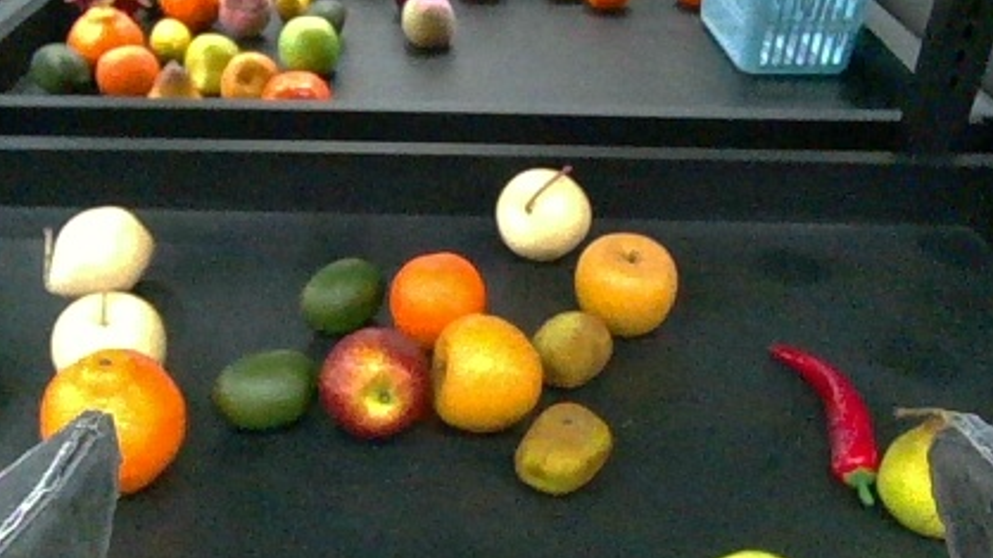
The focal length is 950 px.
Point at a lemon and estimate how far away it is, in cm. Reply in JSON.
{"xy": [906, 487], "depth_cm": 60.7}
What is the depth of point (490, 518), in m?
0.627
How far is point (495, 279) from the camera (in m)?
0.875
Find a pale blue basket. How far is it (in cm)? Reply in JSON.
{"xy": [785, 17], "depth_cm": 132.8}
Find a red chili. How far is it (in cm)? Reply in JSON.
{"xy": [854, 445], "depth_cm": 65.8}
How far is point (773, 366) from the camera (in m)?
0.763
